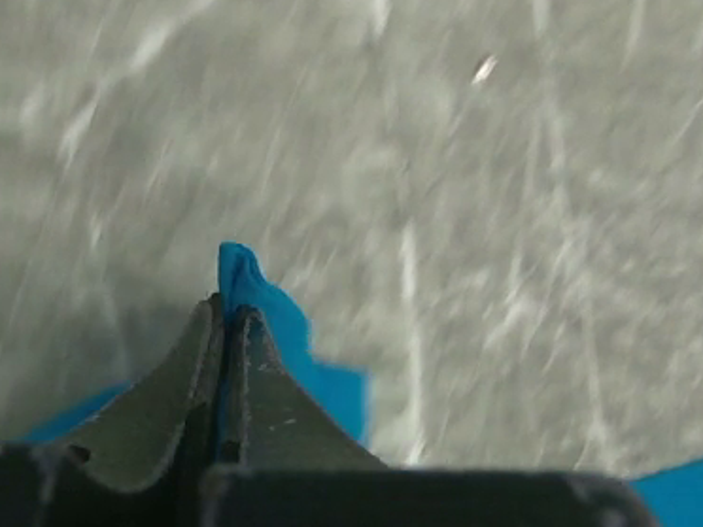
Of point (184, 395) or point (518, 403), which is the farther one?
point (518, 403)

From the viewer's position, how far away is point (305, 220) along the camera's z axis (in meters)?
0.28

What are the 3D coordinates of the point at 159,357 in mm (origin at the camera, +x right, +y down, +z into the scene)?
(-65, 32, 245)

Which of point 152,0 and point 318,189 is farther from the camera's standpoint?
point 318,189

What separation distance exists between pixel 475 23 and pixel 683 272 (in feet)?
0.60

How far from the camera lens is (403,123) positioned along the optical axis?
0.31m

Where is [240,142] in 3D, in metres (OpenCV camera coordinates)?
(-0.041, -0.044, 0.268)

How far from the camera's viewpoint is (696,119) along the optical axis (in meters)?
0.44

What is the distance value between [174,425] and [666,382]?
367 mm

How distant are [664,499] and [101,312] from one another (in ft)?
0.99

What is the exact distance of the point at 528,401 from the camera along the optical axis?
344 mm

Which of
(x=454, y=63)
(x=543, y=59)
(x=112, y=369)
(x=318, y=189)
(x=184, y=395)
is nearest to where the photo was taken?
(x=184, y=395)

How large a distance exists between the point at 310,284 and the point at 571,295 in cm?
14.6

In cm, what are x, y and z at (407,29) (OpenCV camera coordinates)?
(2.4, -10.1, 31.8)

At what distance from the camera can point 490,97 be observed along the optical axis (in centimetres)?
34.4

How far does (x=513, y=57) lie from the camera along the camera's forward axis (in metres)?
0.35

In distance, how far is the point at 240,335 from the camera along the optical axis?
123mm

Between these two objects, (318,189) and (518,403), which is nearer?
(318,189)

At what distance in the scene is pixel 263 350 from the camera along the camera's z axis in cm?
11.5

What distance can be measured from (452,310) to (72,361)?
0.529ft

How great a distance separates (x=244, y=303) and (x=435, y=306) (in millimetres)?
176

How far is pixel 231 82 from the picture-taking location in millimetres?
268

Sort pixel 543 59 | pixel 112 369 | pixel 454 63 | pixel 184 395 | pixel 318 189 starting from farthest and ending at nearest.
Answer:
pixel 543 59 → pixel 454 63 → pixel 318 189 → pixel 112 369 → pixel 184 395
